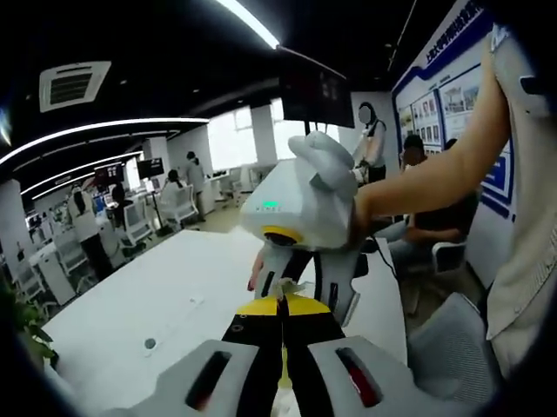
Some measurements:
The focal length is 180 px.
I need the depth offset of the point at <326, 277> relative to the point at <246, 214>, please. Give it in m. 0.02m
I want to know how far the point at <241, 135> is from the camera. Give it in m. 4.97m
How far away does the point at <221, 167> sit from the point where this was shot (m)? 5.48m
